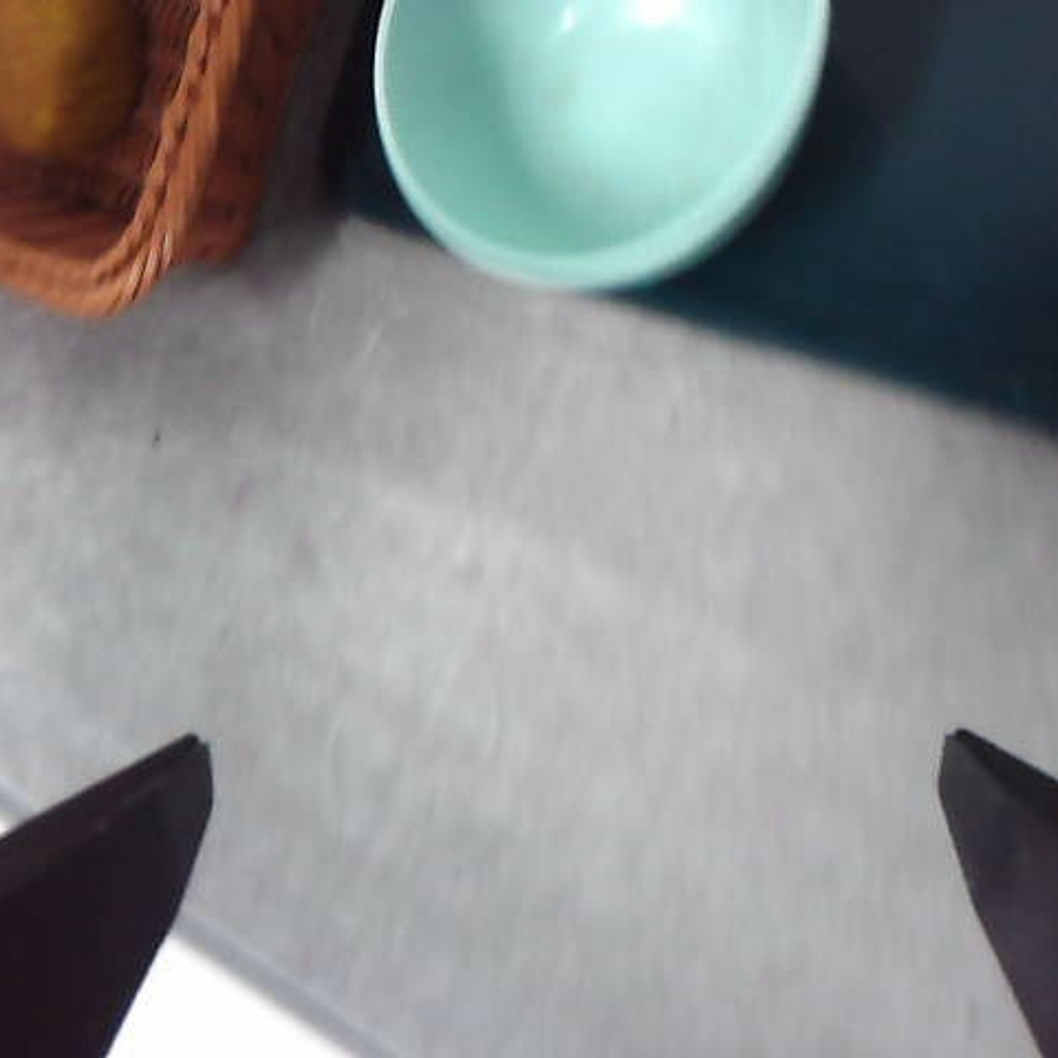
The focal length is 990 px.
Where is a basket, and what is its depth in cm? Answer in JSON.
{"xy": [84, 232], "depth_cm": 33.6}
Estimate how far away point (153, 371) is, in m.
0.370
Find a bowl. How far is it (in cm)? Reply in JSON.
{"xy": [585, 144], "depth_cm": 30.4}
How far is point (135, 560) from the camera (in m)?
0.370
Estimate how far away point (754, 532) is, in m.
0.290
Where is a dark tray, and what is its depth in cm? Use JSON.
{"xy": [995, 214], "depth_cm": 26.5}
